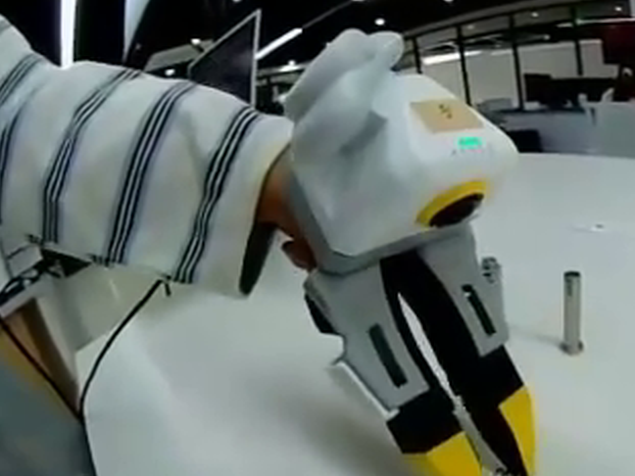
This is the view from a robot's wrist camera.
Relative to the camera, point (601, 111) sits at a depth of 102.9 centimetres.
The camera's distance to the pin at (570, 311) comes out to 24.4 centimetres.
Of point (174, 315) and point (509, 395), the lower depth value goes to point (509, 395).
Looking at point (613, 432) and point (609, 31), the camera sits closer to point (613, 432).
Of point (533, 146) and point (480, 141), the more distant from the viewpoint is point (533, 146).
